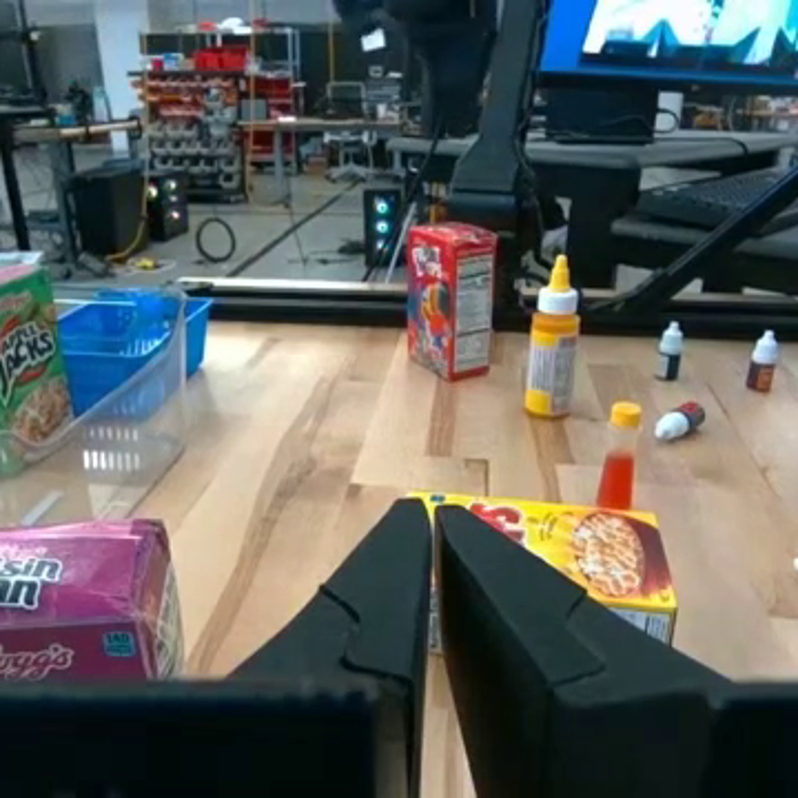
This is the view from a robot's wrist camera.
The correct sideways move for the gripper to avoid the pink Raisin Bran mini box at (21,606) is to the right.
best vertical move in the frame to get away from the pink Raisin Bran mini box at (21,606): up
